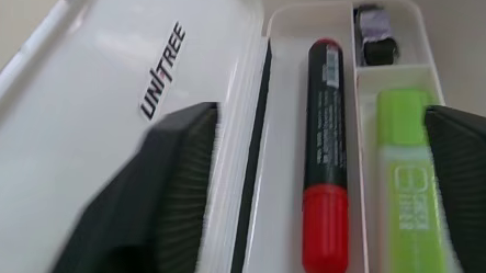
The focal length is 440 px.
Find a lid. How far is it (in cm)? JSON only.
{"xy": [399, 105], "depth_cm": 19.7}
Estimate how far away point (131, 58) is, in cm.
15.7
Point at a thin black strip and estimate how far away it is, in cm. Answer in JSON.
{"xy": [253, 154], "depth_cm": 20.6}
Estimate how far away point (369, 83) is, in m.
0.22
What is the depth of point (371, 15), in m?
0.25
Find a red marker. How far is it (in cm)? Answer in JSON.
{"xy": [324, 258], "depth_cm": 15.7}
